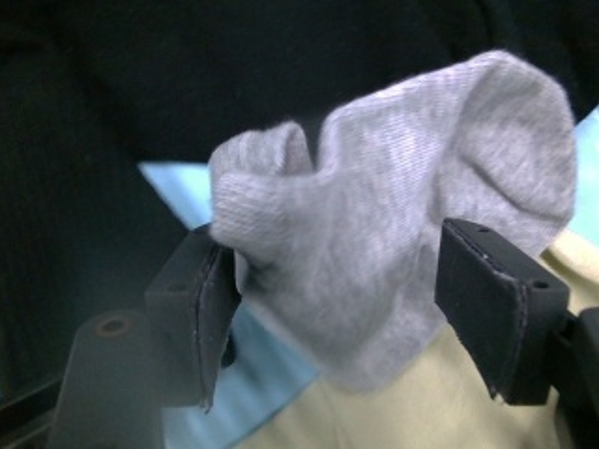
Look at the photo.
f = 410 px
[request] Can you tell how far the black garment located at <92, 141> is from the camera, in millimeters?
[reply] ~120 mm
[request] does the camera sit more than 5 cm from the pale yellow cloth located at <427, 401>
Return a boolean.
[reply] True
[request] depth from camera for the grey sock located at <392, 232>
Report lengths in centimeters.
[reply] ~9.0 cm
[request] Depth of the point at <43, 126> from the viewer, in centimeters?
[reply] ~11.6 cm
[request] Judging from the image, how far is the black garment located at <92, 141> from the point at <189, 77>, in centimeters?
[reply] ~3.5 cm
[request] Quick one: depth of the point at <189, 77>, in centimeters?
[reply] ~12.7 cm
